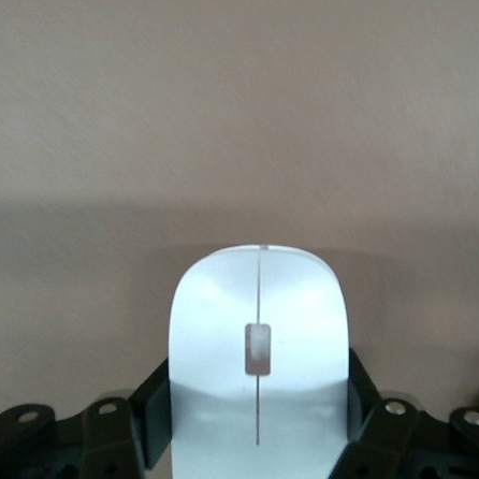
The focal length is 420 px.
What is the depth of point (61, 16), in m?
0.16
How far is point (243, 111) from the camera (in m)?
0.17
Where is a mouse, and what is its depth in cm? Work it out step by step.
Pixel: (259, 358)
Endpoints: (169, 361), (347, 361)
Apparent span = 347 − 169 = 178 px
Physical span ≈ 5.4 cm
Distance = focal length × physical span ÷ apparent span = 420 × 5.4 ÷ 178 = 12.7 cm
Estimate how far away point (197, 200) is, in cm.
16.9
